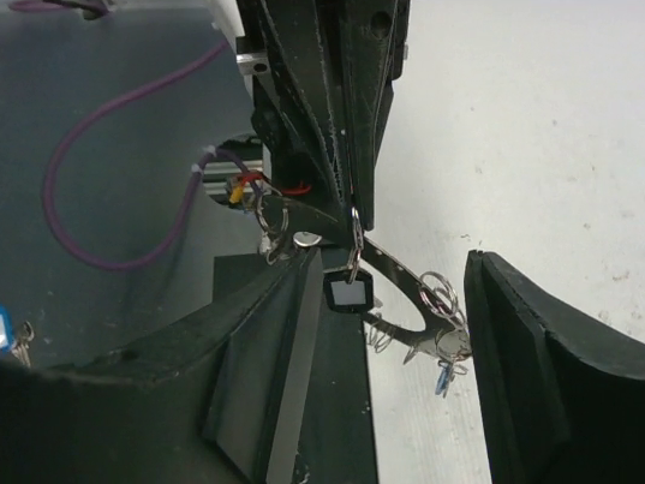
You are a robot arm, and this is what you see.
Along the approach vector, what's the offset from the TCP to the black key tag? [centimeters]
2.6
Is the black key tag to the gripper's left or to its right?
left
